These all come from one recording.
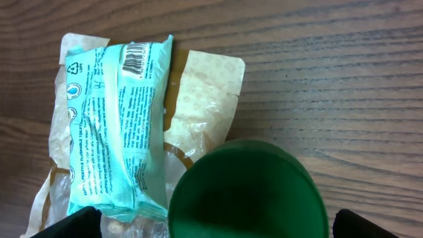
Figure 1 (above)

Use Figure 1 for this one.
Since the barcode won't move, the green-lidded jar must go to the left in the image to meet it.
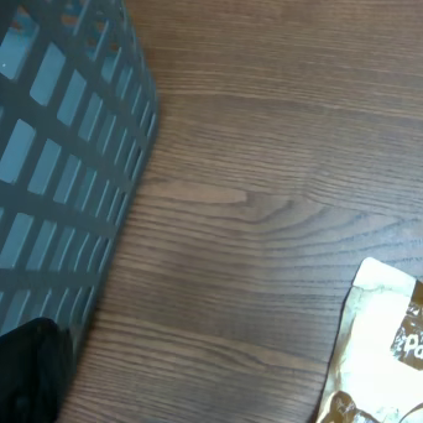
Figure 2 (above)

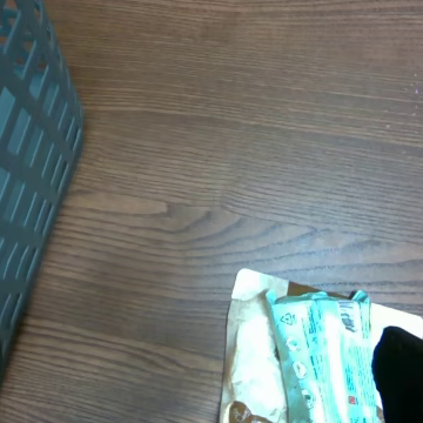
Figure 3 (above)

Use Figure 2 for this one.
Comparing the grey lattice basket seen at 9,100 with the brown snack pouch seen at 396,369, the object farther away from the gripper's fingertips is the brown snack pouch.
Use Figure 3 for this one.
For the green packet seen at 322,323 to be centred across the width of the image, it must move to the left.
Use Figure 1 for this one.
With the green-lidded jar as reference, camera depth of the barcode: farther.
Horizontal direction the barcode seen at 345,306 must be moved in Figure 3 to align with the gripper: left.
